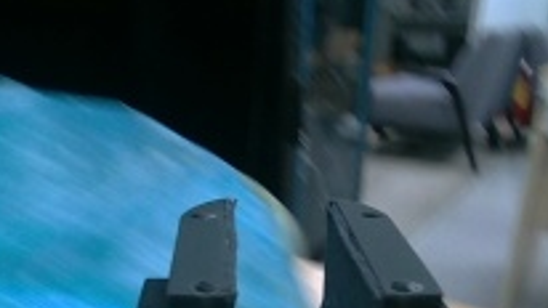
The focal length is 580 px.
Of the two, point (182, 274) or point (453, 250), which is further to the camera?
point (453, 250)

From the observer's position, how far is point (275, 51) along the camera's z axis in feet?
5.03

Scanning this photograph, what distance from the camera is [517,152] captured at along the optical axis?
3.75m

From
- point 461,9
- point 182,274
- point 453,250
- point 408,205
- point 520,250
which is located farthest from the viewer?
point 461,9

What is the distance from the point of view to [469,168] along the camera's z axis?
3375 millimetres

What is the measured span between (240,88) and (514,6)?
158.14 inches

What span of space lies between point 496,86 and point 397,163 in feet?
2.38

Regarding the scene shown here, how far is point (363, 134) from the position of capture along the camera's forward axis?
7.261ft

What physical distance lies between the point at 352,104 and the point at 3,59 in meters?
1.18

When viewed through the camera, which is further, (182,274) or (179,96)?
(179,96)

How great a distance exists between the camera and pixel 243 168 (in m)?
1.58

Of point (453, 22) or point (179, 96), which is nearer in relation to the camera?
point (179, 96)

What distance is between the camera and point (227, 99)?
1.56 m

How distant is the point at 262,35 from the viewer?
1.47 metres

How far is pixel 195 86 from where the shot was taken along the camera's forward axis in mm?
1588

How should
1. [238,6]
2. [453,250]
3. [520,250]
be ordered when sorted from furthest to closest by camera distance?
[453,250]
[520,250]
[238,6]

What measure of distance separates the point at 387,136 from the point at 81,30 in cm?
278.8

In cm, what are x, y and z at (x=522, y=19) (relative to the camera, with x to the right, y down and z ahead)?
(196.3, -105.0, 486.5)

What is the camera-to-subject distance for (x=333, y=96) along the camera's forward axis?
76.49 inches

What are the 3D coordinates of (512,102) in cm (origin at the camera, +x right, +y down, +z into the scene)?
(154.8, -32.7, 394.9)

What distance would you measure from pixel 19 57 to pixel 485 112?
2853mm

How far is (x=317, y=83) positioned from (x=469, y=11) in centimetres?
395.0

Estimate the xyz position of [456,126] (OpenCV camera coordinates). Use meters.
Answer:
(1.032, -0.150, 3.415)
